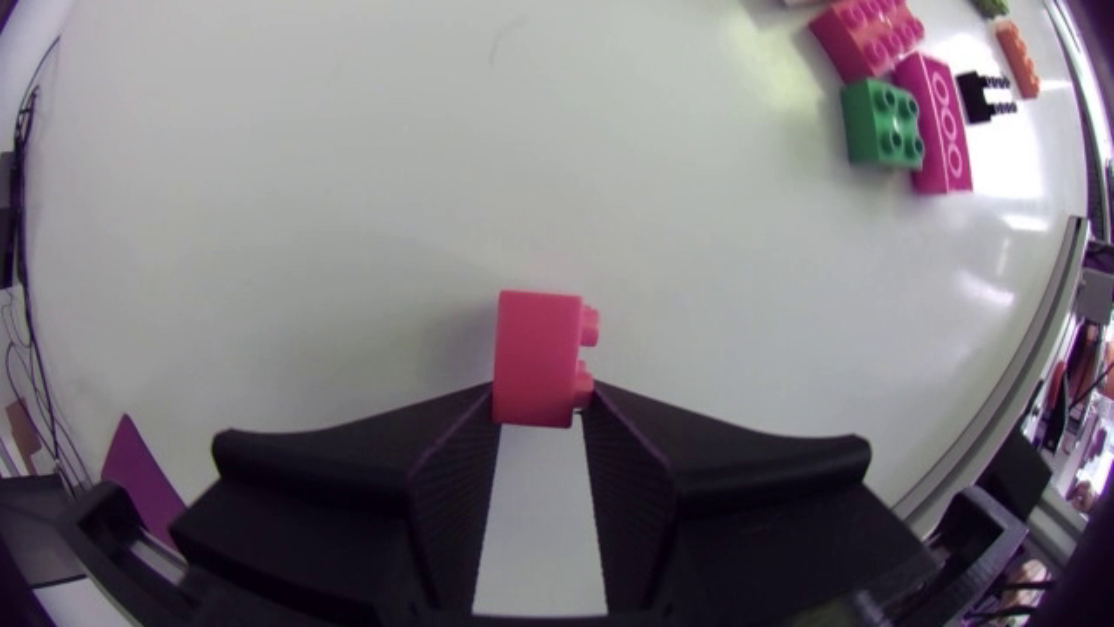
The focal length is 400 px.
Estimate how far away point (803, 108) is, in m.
0.113
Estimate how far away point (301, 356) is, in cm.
13.7
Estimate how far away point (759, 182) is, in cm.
11.9
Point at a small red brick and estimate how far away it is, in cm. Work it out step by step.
Position in the image: (538, 356)
Edge pixels: (494, 356), (583, 363)
Size in pixels = sqrt((583 - 494)^2 + (363 - 356)^2) = 89 px
Actual size: about 2.2 cm
Distance from the camera = focal length * actual size / size in pixels = 400 * 2.2 / 89 = 9.9 cm
